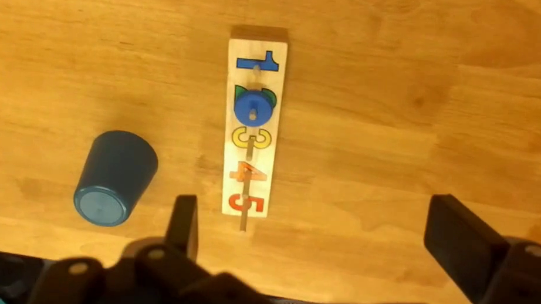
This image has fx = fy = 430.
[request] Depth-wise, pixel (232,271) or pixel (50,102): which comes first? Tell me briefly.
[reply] That would be pixel (50,102).
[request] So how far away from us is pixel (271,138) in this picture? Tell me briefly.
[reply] Its depth is about 17.8 in.
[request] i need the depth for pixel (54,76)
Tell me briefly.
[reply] About 16.8 in from the camera.
